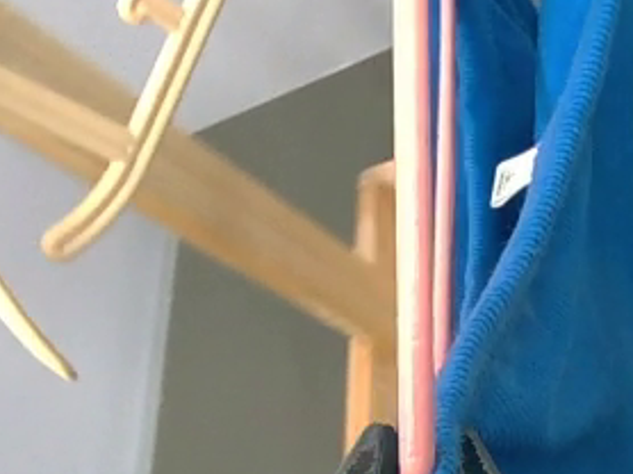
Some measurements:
Q: How far is pixel (x=17, y=217) to pixel (x=217, y=105) in centimetres? Leave out the unit.
A: 20.0
Q: the depth at pixel (x=133, y=383) in centimetres? Leave out the unit.
A: 83.1
Q: distance from camera to pixel (x=17, y=217) in centimetres? Leave out the unit.
A: 79.0
Q: Which lies at the greater depth: pixel (x=217, y=105) or pixel (x=392, y=215)?
A: pixel (x=217, y=105)
